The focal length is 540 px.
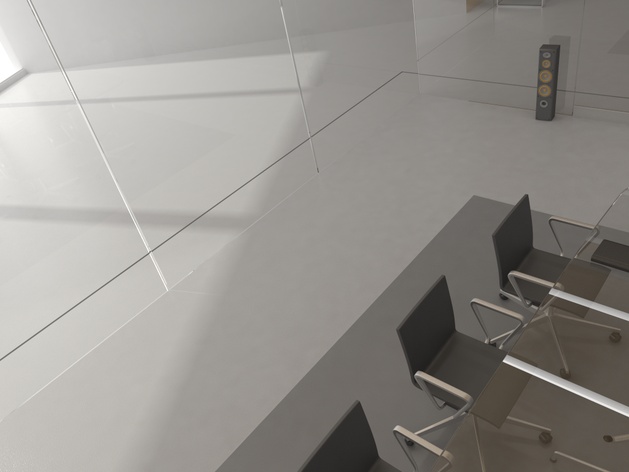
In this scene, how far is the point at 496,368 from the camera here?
2679mm

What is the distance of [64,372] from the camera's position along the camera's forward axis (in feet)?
12.6

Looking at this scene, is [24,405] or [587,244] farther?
[24,405]

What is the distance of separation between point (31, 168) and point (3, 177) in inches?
6.5

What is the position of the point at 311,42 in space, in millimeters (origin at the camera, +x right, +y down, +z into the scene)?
(-24, -1694, 4763)

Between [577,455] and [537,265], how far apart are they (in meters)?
1.40

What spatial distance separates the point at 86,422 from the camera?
345cm

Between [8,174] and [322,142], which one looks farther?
[322,142]

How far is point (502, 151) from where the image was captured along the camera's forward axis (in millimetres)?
5015

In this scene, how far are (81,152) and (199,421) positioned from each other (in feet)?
6.07

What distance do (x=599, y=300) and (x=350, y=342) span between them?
155cm

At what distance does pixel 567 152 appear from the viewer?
4.81 m

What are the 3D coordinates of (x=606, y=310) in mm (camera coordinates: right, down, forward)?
(1319, 337, 2459)

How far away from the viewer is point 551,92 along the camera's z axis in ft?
16.7

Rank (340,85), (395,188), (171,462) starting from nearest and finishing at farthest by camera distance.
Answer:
(171,462) → (395,188) → (340,85)

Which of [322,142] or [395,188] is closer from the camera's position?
[395,188]

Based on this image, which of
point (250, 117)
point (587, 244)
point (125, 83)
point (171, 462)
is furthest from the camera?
point (250, 117)

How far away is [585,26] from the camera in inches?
187

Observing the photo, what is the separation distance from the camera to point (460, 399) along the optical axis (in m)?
2.58

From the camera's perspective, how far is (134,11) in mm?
3491

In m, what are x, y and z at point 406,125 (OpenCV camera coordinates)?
(0.98, -1.18, 5.78)

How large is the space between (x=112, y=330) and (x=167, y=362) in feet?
2.02

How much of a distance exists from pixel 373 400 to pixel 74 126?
2.48 m
